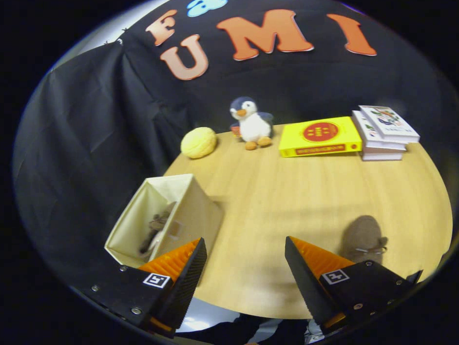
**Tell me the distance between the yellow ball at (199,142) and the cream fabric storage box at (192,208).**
Approx. 40.9 centimetres

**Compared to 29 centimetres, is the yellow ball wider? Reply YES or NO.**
NO

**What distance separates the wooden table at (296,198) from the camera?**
Approx. 37.9 centimetres

